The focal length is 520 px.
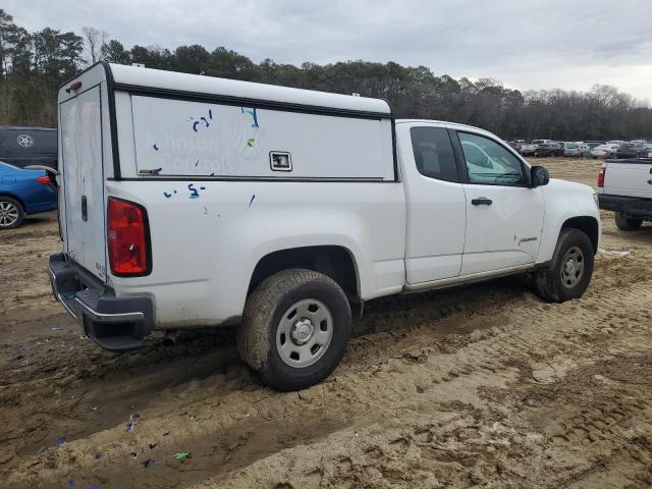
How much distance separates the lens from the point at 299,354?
3645 millimetres

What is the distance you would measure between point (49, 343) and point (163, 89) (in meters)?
2.84

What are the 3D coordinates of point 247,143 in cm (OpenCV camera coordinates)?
(-50, -65, 332)

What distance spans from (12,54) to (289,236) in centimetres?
5219

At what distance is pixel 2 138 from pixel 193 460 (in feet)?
35.8

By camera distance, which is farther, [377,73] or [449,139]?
[377,73]

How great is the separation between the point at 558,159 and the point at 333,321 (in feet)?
160

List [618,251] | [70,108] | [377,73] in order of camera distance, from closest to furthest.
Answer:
[70,108]
[618,251]
[377,73]

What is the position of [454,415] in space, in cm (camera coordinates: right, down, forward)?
(84, 111, 339)

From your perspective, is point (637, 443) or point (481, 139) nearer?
point (637, 443)

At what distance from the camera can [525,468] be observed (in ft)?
9.33

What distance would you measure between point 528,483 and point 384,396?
114cm

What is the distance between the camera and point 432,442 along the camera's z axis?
3068 millimetres

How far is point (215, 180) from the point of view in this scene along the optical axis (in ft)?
10.4

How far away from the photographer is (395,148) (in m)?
4.07

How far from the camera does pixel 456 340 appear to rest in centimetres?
468

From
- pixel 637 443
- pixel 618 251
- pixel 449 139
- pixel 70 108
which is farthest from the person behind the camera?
pixel 618 251

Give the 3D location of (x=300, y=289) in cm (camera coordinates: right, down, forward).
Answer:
(-17, 30, 348)

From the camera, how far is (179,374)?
3984mm

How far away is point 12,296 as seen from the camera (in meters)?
6.04

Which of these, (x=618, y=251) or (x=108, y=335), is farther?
(x=618, y=251)

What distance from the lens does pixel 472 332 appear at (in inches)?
193

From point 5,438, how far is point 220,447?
1321 mm
